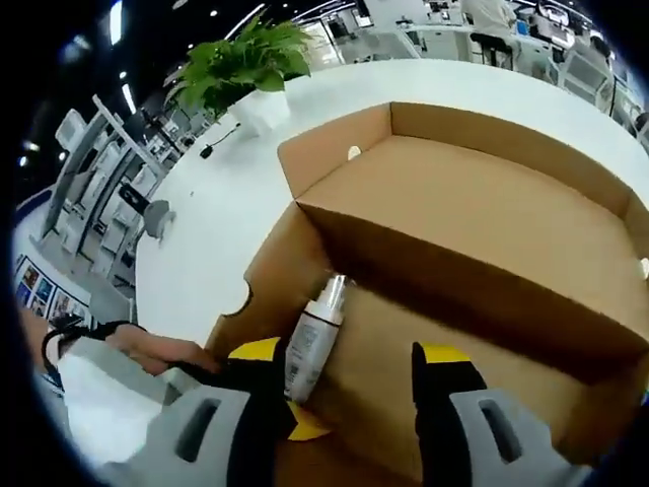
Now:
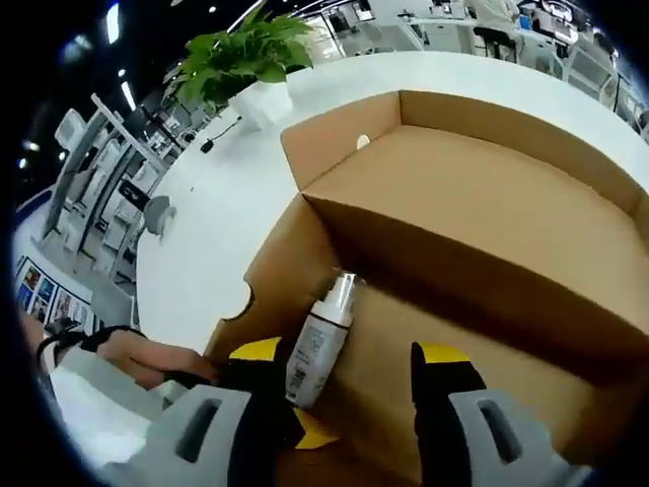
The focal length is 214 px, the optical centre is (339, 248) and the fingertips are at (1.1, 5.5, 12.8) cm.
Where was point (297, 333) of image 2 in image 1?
[292, 330]
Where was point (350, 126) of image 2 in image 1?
[342, 138]
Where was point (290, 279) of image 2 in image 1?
[286, 281]
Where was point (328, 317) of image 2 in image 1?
[320, 315]
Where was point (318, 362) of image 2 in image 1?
[311, 357]
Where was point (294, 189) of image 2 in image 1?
[289, 197]
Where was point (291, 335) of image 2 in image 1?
[287, 333]
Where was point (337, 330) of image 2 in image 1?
[328, 328]
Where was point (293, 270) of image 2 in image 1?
[289, 272]
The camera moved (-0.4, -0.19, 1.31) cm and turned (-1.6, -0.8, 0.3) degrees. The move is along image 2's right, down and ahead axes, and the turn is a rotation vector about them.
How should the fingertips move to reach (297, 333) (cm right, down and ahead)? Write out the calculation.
Match in image 1: (292, 330)
Lens distortion: too large to triangulate
Depth by eye ≈ 15.3 cm
Right of the camera ≈ -3.2 cm
Down from the camera ≈ 6.5 cm
From the fingertips = (right, down, depth) - fingertips = (-3.2, 6.5, 15.3) - (1.1, 5.5, 12.8) = (-4.3, 1.0, 2.5) cm
If I closed now, would that point be between the fingertips? no
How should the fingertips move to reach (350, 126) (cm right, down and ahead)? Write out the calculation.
Match in image 1: (342, 138)
Lens distortion: too large to triangulate
Depth by eye ≈ 13.9 cm
Right of the camera ≈ 0.8 cm
Down from the camera ≈ -9.0 cm
From the fingertips = (right, down, depth) - fingertips = (0.8, -9.0, 13.9) - (1.1, 5.5, 12.8) = (-0.3, -14.5, 1.1) cm
If I closed now, would that point be between the fingertips? no
